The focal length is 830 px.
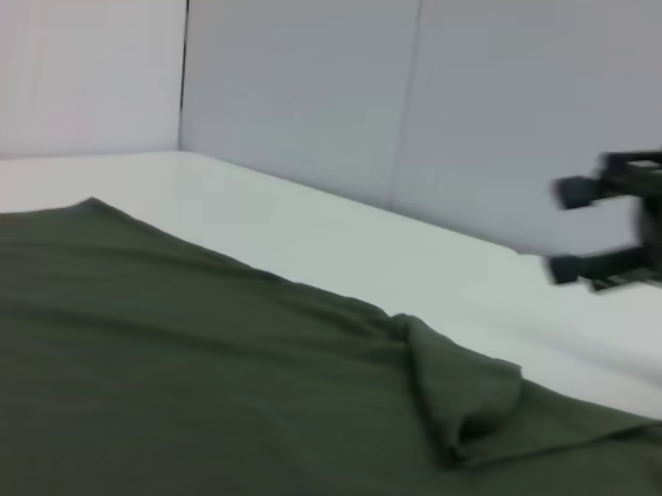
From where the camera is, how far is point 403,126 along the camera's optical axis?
1.043 metres

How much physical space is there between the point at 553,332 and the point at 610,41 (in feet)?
1.155

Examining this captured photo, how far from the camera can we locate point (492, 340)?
0.670m

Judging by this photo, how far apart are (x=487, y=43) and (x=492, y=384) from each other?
0.525m

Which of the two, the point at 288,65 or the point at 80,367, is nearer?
the point at 80,367

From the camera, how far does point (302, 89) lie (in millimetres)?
1118

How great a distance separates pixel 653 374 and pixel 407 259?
28.8cm

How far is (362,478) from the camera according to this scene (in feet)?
1.436

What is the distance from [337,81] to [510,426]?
0.664 meters

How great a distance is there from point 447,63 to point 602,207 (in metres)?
0.246

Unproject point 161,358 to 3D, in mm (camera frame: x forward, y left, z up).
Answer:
(550, 113, -73)

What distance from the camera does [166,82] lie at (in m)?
1.203

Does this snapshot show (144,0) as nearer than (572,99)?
No

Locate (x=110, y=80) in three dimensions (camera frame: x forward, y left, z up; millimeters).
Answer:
(1127, 297, 226)

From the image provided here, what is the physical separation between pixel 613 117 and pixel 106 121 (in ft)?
2.133

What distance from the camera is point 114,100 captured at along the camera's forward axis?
1.141 meters

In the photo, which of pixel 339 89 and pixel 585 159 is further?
pixel 339 89

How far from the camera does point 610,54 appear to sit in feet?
2.922

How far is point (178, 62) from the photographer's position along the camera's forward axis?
1210 millimetres

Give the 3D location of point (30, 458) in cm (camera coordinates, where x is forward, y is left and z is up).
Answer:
(41.6, 15.1, -10.6)

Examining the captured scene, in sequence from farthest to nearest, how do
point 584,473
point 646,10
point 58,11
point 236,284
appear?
1. point 58,11
2. point 646,10
3. point 236,284
4. point 584,473

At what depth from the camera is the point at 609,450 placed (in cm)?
50.5

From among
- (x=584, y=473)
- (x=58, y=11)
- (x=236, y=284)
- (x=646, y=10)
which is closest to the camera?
(x=584, y=473)
